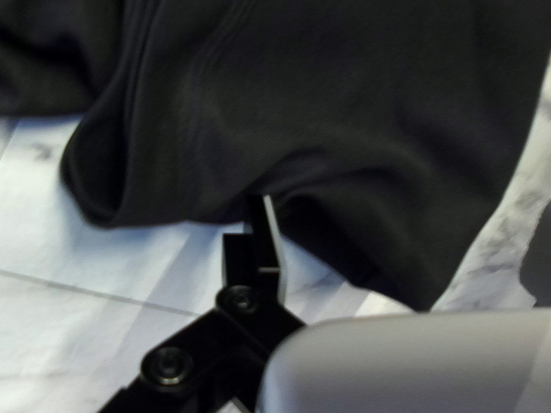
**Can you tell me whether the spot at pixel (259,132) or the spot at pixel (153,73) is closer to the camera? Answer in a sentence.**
The spot at pixel (153,73) is nearer.

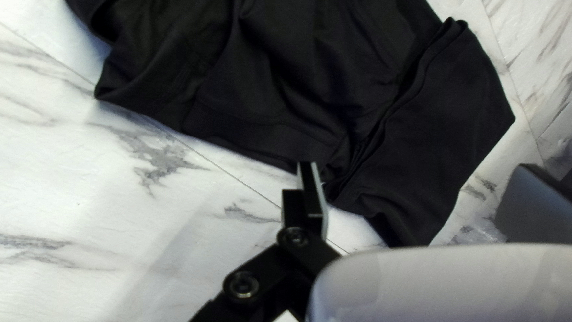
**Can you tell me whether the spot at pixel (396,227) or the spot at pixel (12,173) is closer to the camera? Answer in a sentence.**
The spot at pixel (12,173) is nearer.

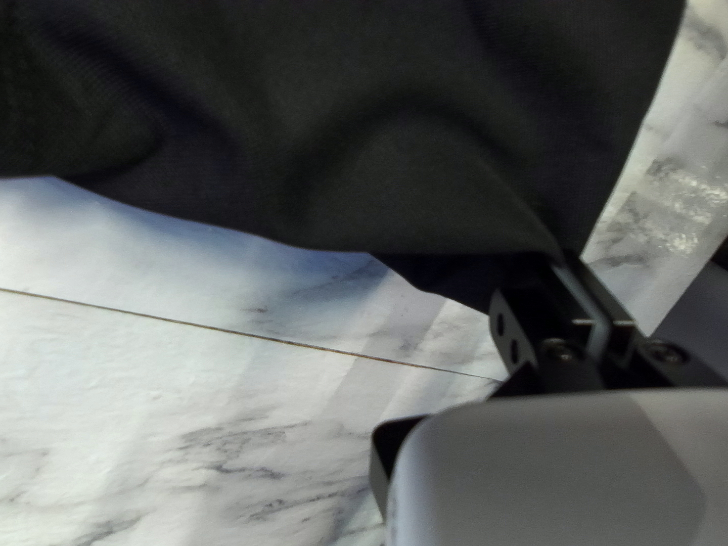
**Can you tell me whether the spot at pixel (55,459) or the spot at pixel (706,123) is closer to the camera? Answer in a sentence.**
The spot at pixel (55,459) is nearer.

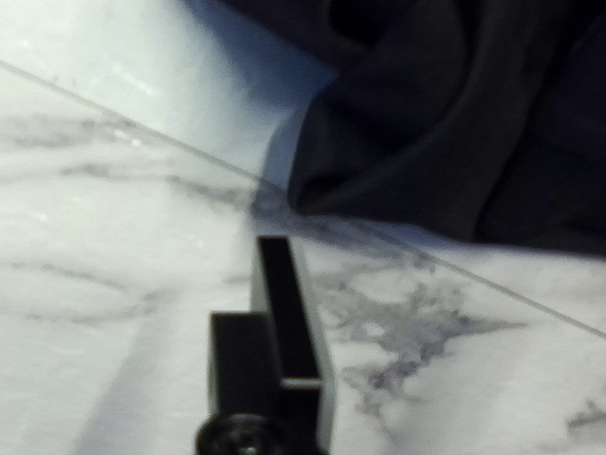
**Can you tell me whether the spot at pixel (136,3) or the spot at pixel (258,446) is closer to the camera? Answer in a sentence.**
The spot at pixel (258,446) is nearer.

